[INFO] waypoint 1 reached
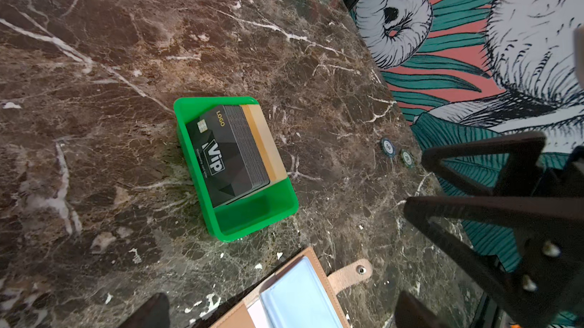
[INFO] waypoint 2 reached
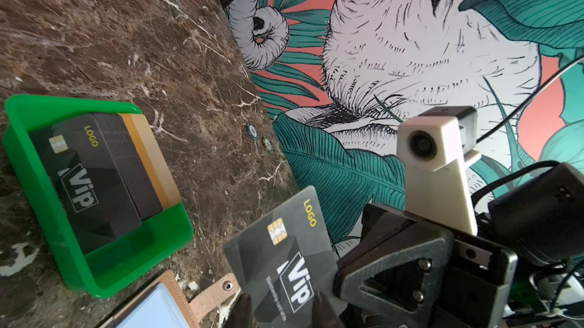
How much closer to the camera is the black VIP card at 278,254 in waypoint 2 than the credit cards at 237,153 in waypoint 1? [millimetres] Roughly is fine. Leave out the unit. 108
